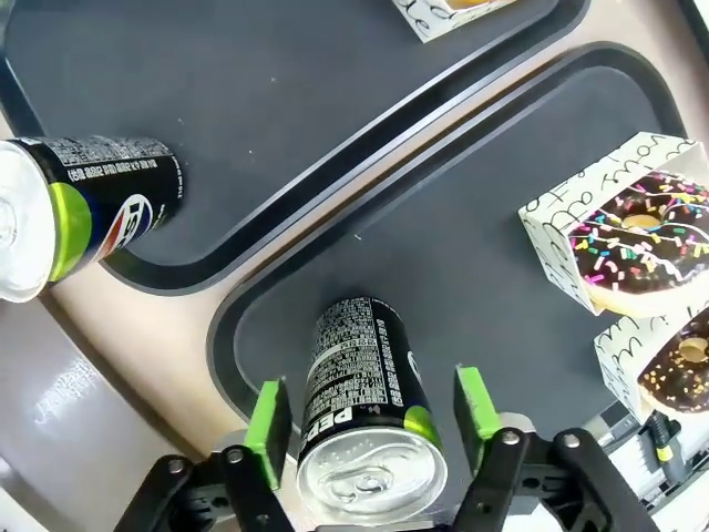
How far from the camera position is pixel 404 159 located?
20.2 cm

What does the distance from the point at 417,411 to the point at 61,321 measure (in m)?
0.24

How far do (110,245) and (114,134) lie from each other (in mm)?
95

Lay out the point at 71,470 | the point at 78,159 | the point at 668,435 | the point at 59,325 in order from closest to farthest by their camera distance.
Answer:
the point at 78,159, the point at 59,325, the point at 71,470, the point at 668,435

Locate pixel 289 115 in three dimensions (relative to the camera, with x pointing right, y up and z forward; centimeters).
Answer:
(-3.3, 7.9, 19.1)

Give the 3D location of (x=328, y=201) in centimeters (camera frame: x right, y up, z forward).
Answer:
(-1.4, 3.7, 20.8)

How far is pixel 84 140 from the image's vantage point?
0.12 metres

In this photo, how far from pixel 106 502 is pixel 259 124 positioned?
1.177 feet

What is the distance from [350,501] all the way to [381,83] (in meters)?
0.18

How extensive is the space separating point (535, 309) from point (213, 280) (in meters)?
0.19

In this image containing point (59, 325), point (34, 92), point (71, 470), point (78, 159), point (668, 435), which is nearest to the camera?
point (78, 159)

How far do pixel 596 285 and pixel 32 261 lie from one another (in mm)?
216

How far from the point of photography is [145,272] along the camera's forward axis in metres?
0.21

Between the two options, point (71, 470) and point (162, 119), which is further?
point (71, 470)

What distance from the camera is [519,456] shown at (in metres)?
0.09

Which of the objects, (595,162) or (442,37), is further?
(595,162)

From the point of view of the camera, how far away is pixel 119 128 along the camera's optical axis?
18.6 centimetres

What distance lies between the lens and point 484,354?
243 millimetres

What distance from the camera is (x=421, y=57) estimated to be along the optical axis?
184 mm

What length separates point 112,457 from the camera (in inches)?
10.30

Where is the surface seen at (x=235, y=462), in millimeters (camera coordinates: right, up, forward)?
(-32, -51, 95)

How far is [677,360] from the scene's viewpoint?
0.635 ft

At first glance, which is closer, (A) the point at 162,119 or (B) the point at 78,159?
(B) the point at 78,159
